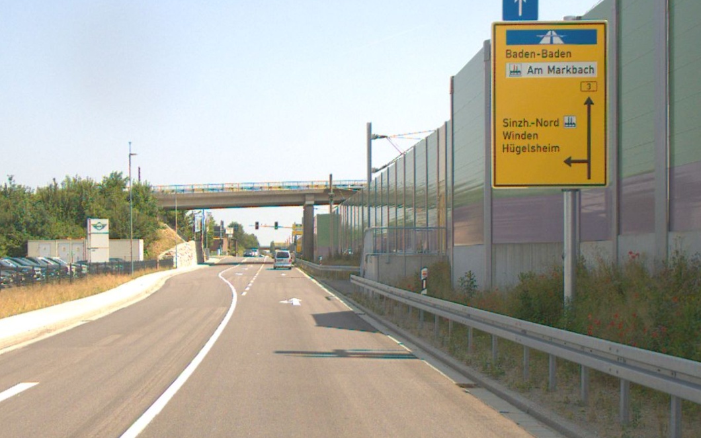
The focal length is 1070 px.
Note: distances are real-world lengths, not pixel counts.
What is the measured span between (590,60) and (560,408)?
783 centimetres

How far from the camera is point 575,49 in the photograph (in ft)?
58.3

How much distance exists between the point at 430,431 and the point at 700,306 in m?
3.72

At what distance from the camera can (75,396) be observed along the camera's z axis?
12.6m

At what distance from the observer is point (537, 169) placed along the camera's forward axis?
17727 mm

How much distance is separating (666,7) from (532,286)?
5.82 meters

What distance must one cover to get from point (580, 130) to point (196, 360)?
7212 millimetres

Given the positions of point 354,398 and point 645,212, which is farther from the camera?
point 645,212

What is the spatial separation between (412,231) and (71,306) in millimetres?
14826

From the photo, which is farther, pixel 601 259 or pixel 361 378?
pixel 601 259

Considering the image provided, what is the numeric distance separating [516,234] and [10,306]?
1415 cm

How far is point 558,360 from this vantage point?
1297 centimetres

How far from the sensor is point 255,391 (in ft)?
43.0

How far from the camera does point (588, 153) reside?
17.8 m

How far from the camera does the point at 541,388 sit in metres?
13.3

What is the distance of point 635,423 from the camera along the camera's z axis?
10.3 meters

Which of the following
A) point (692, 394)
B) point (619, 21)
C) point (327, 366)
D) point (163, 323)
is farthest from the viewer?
point (163, 323)

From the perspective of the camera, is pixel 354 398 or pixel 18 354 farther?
pixel 18 354

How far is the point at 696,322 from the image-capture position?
40.9ft

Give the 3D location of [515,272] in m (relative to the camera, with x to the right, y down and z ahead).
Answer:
(3.79, 1.17, 24.79)

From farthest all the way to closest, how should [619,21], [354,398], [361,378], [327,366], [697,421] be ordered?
[619,21], [327,366], [361,378], [354,398], [697,421]

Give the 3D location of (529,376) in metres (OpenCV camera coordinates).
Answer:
(2.35, 1.98, 14.11)

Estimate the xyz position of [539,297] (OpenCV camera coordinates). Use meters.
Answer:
(3.48, 1.39, 19.93)
